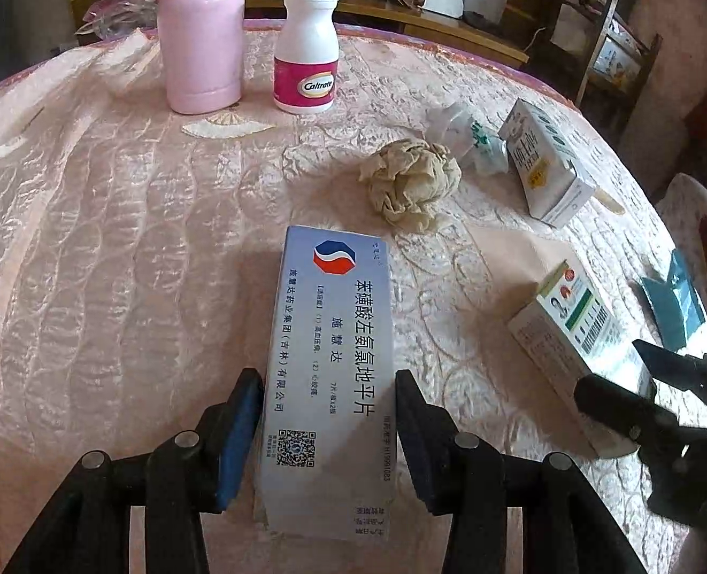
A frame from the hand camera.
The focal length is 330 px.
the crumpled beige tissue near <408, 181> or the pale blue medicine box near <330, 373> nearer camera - The pale blue medicine box.
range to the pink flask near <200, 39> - 167 millimetres.
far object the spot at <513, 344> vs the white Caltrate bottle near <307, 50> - The white Caltrate bottle near <307, 50>.
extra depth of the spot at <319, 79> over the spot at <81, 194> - 55 millimetres.
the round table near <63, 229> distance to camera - 141 millimetres.
